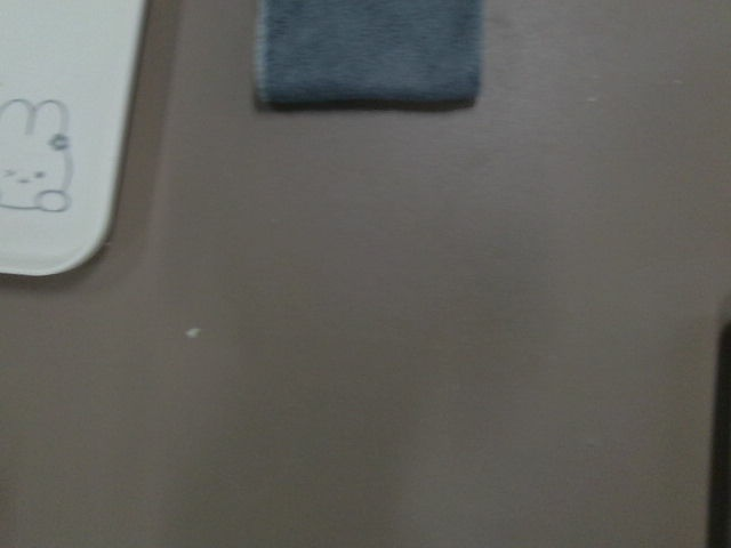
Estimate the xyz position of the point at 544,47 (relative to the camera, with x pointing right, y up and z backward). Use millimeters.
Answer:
(98, 124, -290)

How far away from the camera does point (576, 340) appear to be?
0.895ft

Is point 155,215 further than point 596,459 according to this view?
Yes

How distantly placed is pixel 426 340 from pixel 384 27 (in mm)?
169

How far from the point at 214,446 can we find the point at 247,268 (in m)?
0.095

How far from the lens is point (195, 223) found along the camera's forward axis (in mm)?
288

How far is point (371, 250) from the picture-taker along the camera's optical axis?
28.3 cm

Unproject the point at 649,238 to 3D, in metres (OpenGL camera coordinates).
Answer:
(0.148, 0.018, -0.277)

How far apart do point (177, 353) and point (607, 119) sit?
0.262 m

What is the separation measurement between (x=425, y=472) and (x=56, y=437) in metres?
0.196

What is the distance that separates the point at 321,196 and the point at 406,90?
72 millimetres

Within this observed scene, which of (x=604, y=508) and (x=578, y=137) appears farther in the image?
(x=578, y=137)

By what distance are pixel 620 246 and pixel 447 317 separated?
0.324 ft

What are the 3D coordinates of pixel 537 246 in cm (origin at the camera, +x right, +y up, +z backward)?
(9.0, 1.4, -27.9)

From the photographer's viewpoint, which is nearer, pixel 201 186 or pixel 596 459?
pixel 596 459

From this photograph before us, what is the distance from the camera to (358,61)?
0.926ft

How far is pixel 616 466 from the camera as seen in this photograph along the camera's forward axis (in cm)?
26.5

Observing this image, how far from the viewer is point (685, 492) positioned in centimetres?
26.2

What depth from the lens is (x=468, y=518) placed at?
0.873ft

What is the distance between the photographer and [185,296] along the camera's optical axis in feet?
0.933

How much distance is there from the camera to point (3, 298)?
0.289 metres
